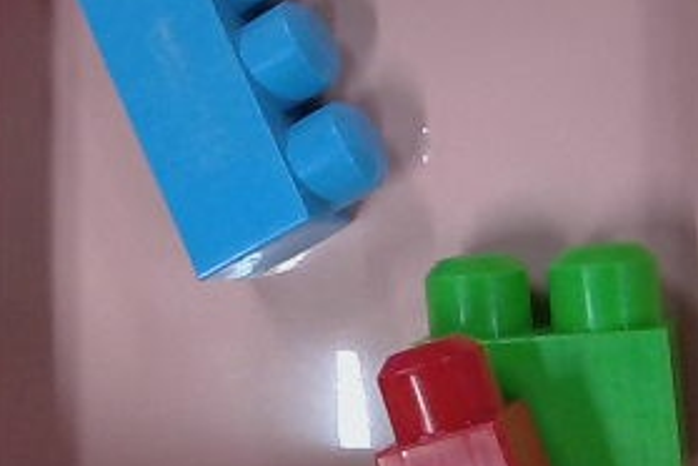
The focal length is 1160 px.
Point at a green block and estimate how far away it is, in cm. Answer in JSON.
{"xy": [596, 377], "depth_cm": 27.8}
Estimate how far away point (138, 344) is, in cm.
36.7
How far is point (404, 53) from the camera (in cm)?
33.2
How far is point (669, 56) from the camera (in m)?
0.303
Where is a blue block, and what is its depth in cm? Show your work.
Location: (216, 68)
Edges: (137, 132), (333, 45)
Span in the image = √((333 - 137)² + (132 - 45)²) = 214 px
Physical span ≈ 6.0 cm
Distance from the camera = focal length · physical span / span in the image = 1160 · 6.0 / 214 = 32.5 cm
